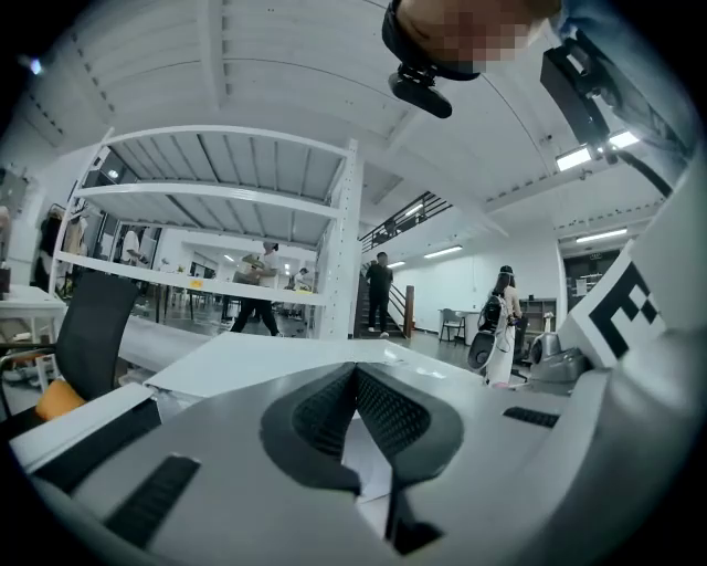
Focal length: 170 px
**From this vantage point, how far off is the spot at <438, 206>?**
324.6 centimeters.

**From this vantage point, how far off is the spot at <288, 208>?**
69.2 centimeters.

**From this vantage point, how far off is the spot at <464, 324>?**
314.0 centimeters.

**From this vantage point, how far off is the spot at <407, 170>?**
171.9 centimeters.

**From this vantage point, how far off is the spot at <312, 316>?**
121.3 centimeters.

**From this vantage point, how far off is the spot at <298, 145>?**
74.0 centimeters.

